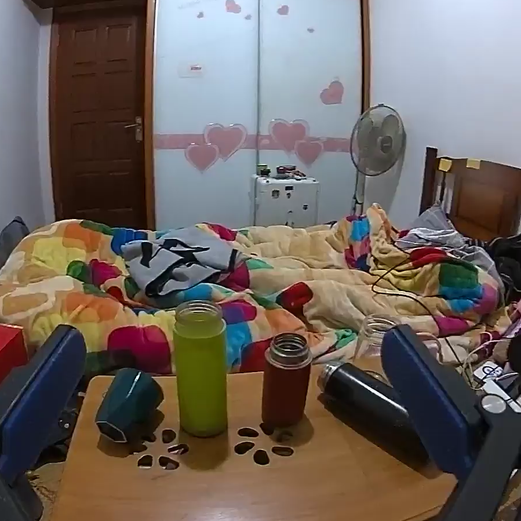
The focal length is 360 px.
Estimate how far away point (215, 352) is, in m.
0.38
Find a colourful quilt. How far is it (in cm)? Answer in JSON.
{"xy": [313, 282], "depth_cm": 90.2}
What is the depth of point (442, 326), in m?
0.83
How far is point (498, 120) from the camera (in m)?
1.22
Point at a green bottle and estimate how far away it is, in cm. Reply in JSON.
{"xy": [200, 358], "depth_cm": 37.8}
